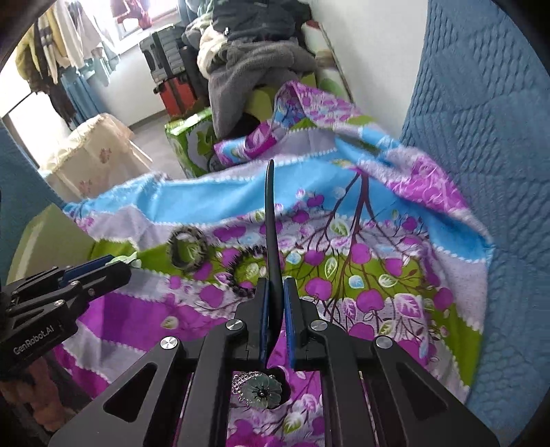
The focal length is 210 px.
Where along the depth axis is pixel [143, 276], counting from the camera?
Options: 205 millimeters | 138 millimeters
205 millimeters
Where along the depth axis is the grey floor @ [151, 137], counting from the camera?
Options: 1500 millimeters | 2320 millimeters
1500 millimeters
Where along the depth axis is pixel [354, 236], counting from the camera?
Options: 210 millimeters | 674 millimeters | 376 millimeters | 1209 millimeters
210 millimeters
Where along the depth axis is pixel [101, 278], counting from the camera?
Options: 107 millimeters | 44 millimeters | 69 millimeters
107 millimeters
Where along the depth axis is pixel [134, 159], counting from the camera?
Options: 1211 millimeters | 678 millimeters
678 millimeters
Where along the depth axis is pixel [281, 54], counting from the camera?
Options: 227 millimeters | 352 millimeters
352 millimeters
